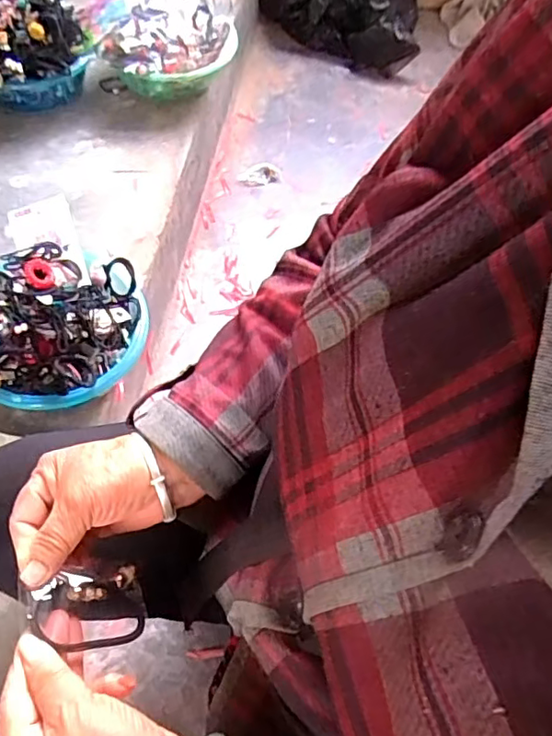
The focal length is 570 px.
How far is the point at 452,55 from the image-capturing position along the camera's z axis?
5.167ft

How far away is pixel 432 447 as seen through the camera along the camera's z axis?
0.196 m

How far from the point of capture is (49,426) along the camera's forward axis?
676 millimetres

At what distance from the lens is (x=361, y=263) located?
0.240 metres

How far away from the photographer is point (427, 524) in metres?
0.199

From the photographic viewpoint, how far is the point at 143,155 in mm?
954

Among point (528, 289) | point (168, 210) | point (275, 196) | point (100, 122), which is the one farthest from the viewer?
point (275, 196)

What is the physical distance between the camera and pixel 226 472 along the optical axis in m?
0.372

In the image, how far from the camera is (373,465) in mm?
216

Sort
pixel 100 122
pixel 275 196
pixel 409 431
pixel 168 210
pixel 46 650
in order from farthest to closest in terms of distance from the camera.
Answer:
pixel 275 196 > pixel 100 122 > pixel 168 210 > pixel 46 650 > pixel 409 431

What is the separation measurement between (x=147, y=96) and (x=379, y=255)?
0.969 meters

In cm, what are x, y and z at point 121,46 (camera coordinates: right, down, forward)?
(-25.7, -51.4, 95.6)

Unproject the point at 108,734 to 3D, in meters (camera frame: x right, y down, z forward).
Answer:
(-0.082, 0.178, 0.251)

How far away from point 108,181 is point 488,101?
78.8cm

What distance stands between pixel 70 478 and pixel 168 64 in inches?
33.83

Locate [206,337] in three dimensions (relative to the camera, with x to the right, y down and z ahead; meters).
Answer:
(-0.128, -0.049, 1.007)

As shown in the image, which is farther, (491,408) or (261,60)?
(261,60)

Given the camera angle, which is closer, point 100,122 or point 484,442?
point 484,442

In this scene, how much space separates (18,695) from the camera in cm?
27.2

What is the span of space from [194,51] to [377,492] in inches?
37.93

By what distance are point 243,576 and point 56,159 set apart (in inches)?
33.59

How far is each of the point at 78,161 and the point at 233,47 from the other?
34.1 cm
